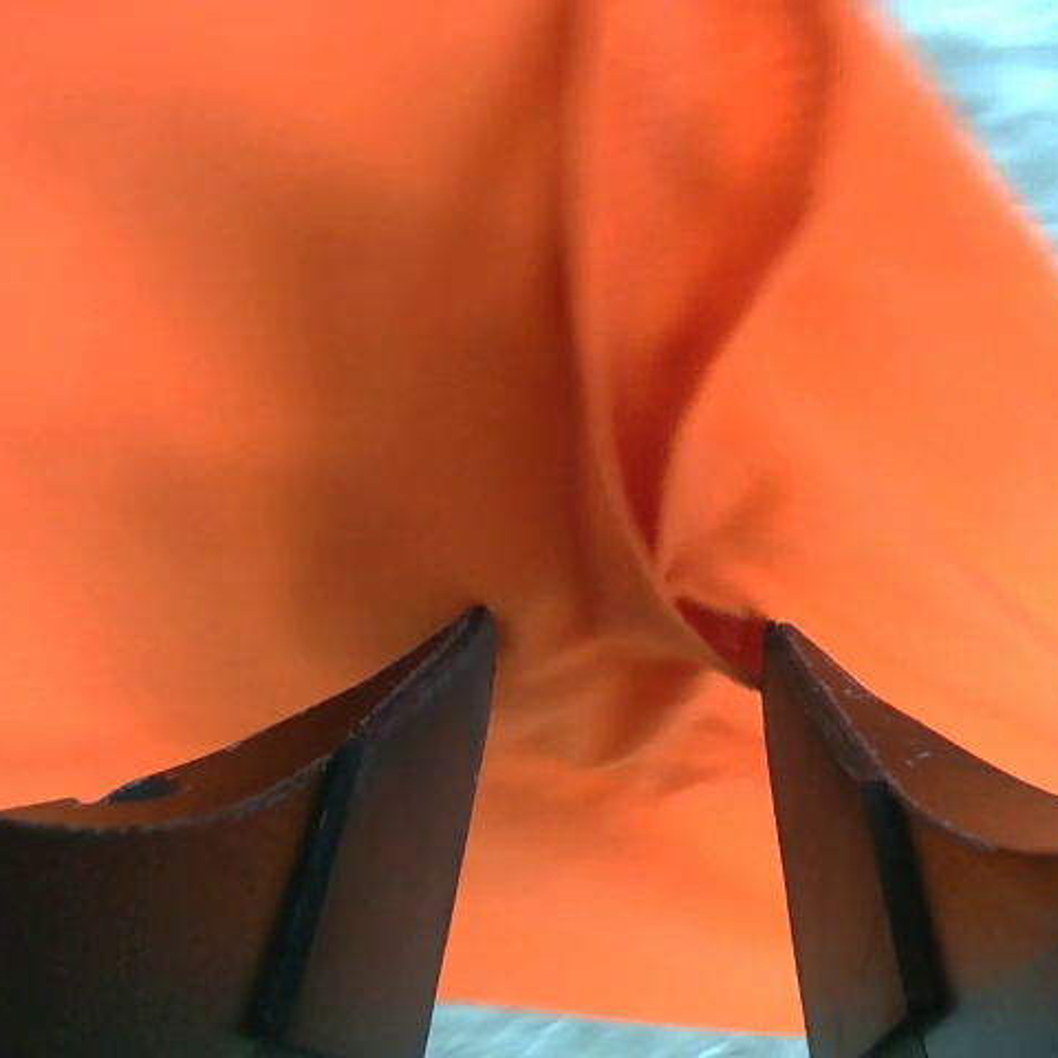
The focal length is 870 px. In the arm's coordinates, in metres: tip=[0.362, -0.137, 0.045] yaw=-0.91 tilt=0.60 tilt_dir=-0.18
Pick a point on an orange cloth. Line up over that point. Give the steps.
Orange cloth: at (583, 318)
Where the gripper would land: (568, 565)
Offset right in the picture ~ 0.005 m
Offset up in the picture ~ 0.048 m
Picture right, in the arm's axes = (cos(yaw), sin(yaw)) = (cos(-0.91), sin(-0.91)) = (0.614, -0.790)
Picture up, in the arm's axes = (-sin(yaw), cos(yaw)) = (0.790, 0.614)
Move = offset right * picture right + offset up * picture up = 0.005 * (0.614, -0.790) + 0.048 * (0.790, 0.614) = (0.041, 0.026) m
Goal = tip + move = (0.362, -0.137) + (0.041, 0.026) = (0.403, -0.111) m
Length of the move = sqrt(0.041**2 + 0.026**2) = 0.049 m
Lined up already (within 0.02 m)? 0.049 >= 0.02, so no
